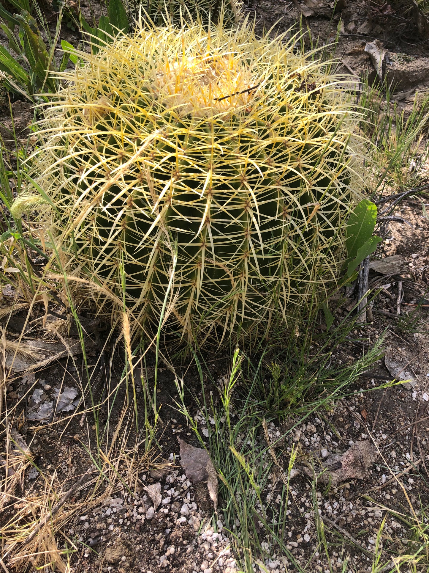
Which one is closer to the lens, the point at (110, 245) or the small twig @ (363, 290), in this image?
point at (110, 245)
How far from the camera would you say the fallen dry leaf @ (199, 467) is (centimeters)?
54.0
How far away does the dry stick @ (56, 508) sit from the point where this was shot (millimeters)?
504
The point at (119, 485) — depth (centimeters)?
52.7
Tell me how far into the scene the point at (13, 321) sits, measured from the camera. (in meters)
0.615
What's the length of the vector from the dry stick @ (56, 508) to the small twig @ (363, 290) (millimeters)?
385
